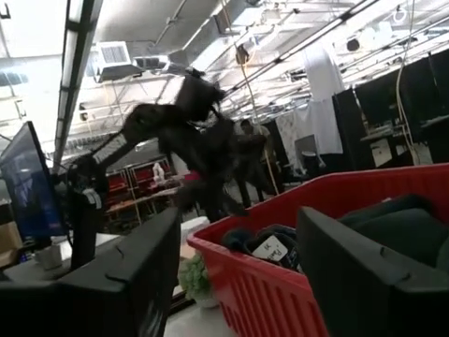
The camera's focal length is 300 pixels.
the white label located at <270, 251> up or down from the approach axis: down
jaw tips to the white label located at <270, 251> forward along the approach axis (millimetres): 320
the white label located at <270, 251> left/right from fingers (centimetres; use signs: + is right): 8.8
